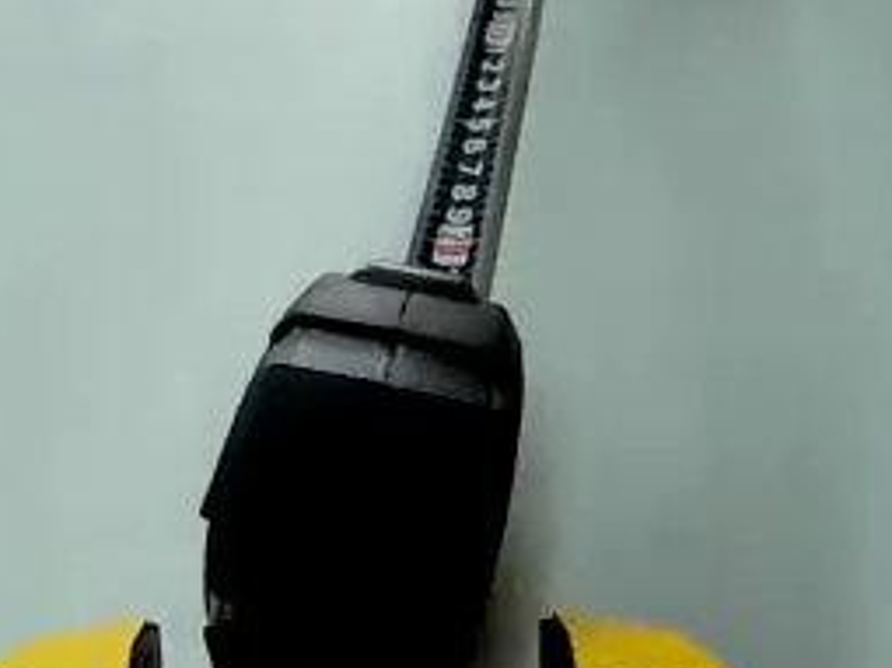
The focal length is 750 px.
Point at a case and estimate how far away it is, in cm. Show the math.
Pixel: (365, 484)
Edges: (217, 464), (504, 526)
Size in pixels = sqrt((504 - 217)**2 + (526 - 464)**2) = 294 px
Real size ~ 4.2 cm
Depth = focal length * real size / size in pixels = 750 * 4.2 / 294 = 10.7 cm
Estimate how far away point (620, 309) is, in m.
0.211
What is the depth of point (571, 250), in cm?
22.4
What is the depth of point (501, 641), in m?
0.159
